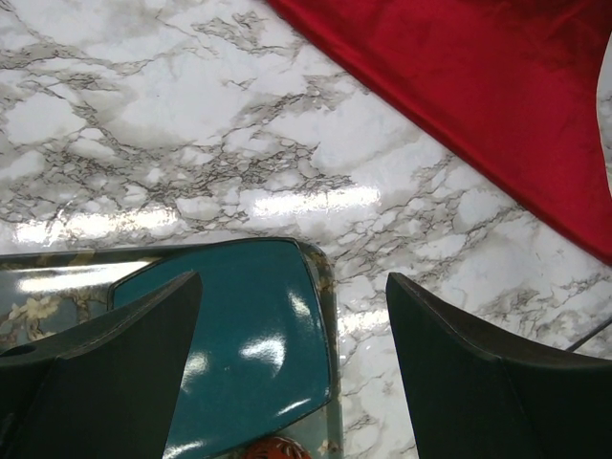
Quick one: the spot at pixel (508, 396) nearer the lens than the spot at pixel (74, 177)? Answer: yes
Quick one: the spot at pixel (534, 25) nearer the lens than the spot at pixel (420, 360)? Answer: no
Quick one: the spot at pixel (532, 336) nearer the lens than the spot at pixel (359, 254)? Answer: no
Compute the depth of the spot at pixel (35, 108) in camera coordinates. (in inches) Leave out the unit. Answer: 12.3
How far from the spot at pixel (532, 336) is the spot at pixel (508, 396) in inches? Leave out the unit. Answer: 20.7
